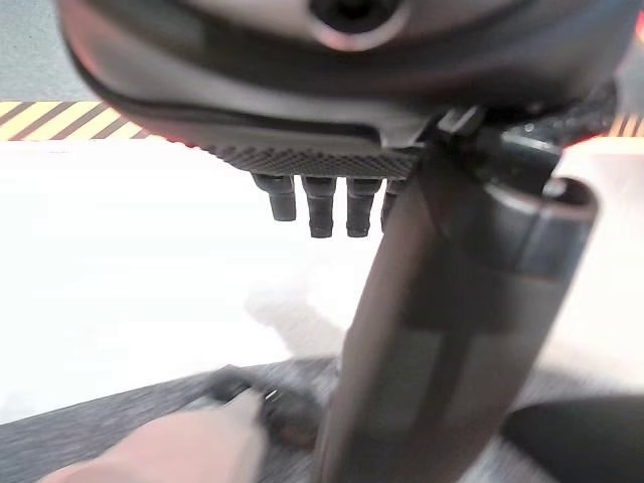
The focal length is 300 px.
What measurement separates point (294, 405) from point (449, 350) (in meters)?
0.429

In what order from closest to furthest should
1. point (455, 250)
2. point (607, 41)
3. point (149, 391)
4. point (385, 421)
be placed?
point (607, 41) < point (455, 250) < point (385, 421) < point (149, 391)

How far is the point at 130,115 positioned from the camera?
63mm

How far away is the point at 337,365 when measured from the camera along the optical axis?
20.33 inches

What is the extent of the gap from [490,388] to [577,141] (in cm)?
5.5

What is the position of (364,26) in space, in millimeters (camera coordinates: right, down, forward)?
(4, -32, 43)

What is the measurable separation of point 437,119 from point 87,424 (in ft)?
1.899

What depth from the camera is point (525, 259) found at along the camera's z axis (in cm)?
5.8

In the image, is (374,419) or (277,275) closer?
(374,419)

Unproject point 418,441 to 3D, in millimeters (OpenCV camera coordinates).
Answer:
(22, 51, 83)

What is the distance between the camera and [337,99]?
5.3 cm

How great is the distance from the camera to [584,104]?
0.051m

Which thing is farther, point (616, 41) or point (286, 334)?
point (286, 334)

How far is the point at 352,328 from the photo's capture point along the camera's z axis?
9.8 cm

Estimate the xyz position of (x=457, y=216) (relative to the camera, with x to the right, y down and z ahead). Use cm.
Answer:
(2.4, -0.7, 6.1)

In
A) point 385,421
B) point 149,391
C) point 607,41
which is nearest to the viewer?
point 607,41

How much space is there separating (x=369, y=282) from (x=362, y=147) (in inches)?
1.53

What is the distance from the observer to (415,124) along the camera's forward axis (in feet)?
0.193

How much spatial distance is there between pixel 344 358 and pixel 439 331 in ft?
0.136

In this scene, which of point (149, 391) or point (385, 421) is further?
point (149, 391)

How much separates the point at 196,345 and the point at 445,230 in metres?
0.509

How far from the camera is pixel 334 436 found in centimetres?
10.5

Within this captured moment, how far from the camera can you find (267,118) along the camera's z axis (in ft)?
0.191
